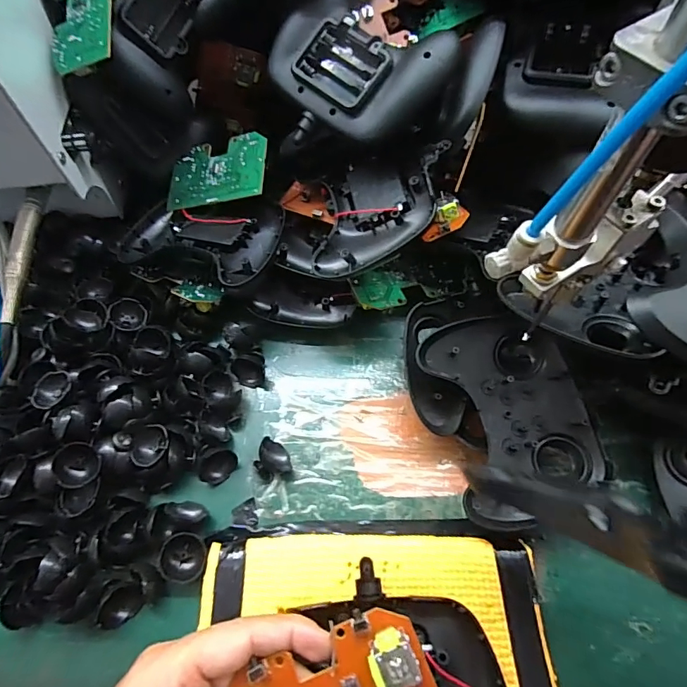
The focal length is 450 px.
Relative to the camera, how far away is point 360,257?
0.306 m

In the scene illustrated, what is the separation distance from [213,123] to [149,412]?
26.0 cm

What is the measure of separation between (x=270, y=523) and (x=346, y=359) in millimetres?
128

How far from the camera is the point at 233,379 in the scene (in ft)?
1.086

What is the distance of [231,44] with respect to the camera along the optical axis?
1.142ft

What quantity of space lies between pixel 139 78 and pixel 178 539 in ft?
1.083

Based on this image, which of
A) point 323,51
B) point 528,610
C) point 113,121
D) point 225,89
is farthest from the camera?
point 225,89

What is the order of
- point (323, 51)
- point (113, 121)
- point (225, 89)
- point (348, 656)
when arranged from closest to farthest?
point (348, 656), point (323, 51), point (113, 121), point (225, 89)

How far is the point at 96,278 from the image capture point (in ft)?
1.166

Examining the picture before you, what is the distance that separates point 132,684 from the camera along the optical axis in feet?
0.600

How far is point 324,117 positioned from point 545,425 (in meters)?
0.246

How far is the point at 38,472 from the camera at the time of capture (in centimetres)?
28.2

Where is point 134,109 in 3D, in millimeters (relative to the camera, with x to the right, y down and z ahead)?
(-165, -185, 335)

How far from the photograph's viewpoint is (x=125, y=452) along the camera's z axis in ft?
0.965

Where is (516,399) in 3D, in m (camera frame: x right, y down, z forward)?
(0.111, 0.036, 0.303)

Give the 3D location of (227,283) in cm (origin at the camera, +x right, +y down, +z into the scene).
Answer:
(-8.0, -4.1, 30.1)

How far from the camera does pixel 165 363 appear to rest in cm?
31.9

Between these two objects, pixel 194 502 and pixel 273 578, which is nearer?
pixel 273 578

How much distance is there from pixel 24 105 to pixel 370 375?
0.295 metres

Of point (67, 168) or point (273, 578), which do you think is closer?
point (273, 578)

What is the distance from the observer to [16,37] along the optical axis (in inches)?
10.30

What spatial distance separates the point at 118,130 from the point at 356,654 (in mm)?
380

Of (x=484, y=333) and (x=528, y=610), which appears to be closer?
(x=528, y=610)
